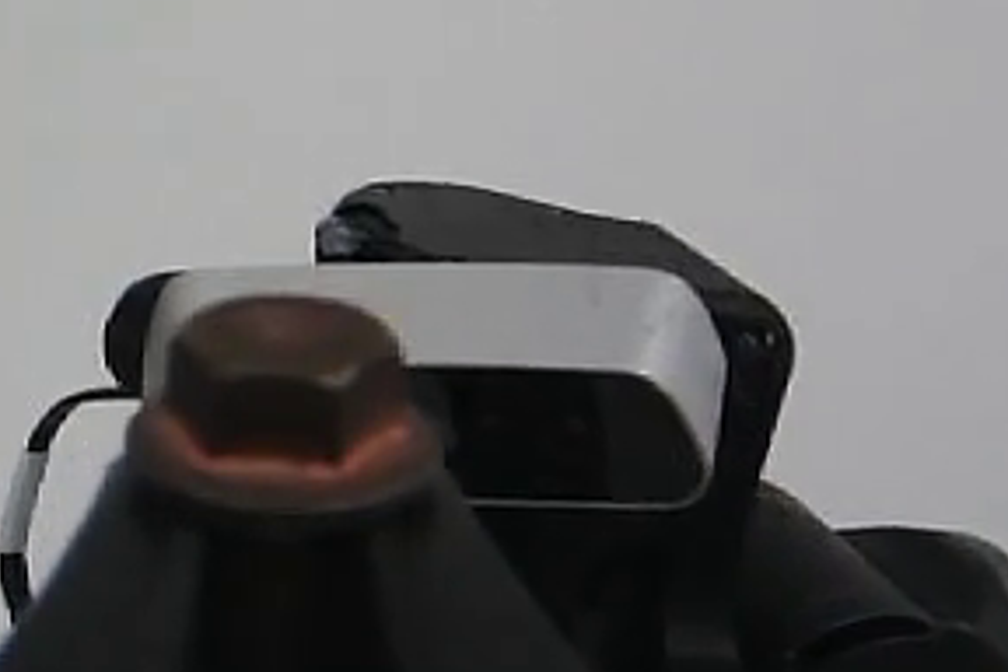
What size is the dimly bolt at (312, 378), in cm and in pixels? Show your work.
Physical span ≈ 1.5 cm
Opposite edges: (167, 370), (405, 384)
Apparent span = √((405 − 167)² + (384 − 370)²) = 238 px
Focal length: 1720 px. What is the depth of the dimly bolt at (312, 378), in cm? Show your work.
Distance = focal length × physical span ÷ apparent span = 1720 × 1.5 ÷ 238 = 10.8 cm
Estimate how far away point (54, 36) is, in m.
0.701
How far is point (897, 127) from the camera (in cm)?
62.5
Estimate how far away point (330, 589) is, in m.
0.100
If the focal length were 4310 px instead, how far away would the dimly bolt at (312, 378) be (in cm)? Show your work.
Distance = focal length × physical span ÷ apparent span = 4310 × 1.5 ÷ 238 = 27.2 cm
